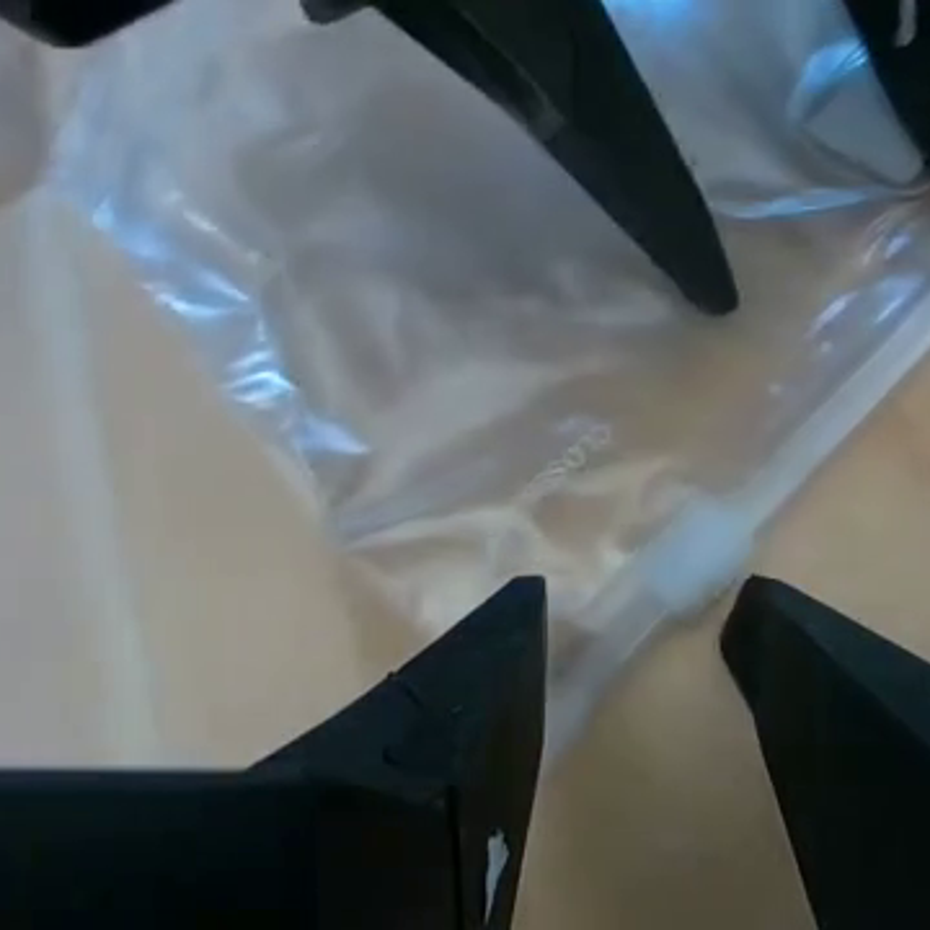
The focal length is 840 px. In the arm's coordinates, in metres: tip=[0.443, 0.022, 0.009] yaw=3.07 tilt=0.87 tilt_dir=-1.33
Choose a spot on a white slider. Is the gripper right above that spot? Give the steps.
White slider: pixel (691, 548)
Going straight down, the gripper lands at: (661, 627)
Gap right in the image ≈ 0.004 m
Gap up in the image ≈ 0.010 m
Image right, in the arm's axes = (cos(yaw), sin(yaw)) = (cos(3.07), sin(3.07)) = (-0.997, 0.072)
Image up, in the arm's axes = (-sin(yaw), cos(yaw)) = (-0.072, -0.997)
Move = gap right × image right + gap up × image up = 0.004 × (-0.997, 0.072) + 0.010 × (-0.072, -0.997) = (-0.005, -0.010) m
Target = tip + move = (0.443, 0.022) + (-0.005, -0.010) = (0.438, 0.012) m
Length of the move = √((-0.005)² + (-0.010)²) = 0.011 m
Lined up (within 0.02 m)? 0.011 < 0.02, so yes
